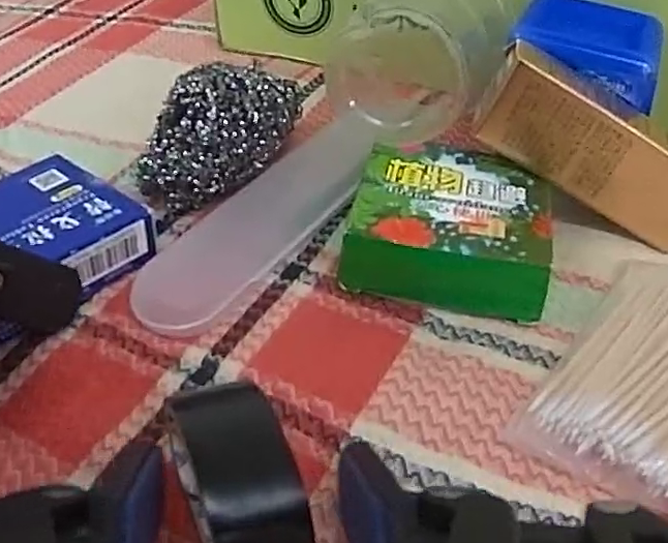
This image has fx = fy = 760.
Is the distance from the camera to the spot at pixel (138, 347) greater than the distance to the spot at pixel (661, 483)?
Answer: Yes.
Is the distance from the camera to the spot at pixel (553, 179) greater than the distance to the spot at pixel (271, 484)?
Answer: Yes.
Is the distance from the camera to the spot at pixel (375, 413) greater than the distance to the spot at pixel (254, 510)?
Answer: Yes.
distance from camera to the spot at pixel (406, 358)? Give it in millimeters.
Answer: 204 mm.
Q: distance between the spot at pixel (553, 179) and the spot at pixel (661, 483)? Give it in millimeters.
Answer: 112 mm.
